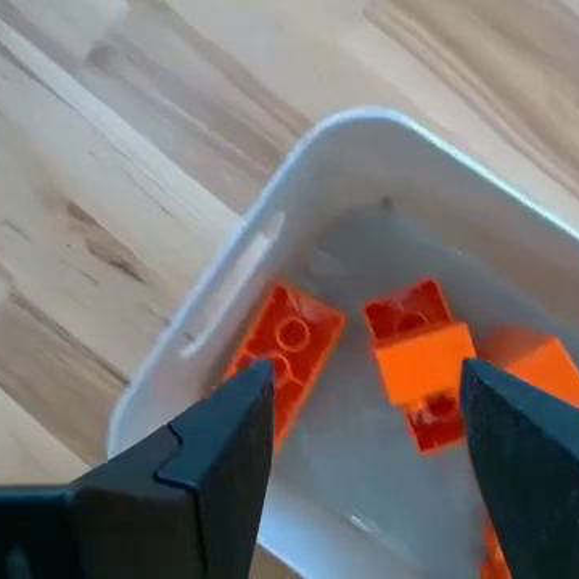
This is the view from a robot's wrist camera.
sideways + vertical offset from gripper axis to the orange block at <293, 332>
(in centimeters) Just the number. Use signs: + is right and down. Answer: (-2.3, 3.2)
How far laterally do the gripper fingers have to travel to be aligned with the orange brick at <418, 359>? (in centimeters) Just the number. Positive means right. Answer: 2.1
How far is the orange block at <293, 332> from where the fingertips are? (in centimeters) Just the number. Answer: 10.1
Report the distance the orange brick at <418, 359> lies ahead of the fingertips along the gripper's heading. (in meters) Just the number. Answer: 0.058
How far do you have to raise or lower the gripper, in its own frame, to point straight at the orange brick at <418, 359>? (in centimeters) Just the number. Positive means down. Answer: 2.6
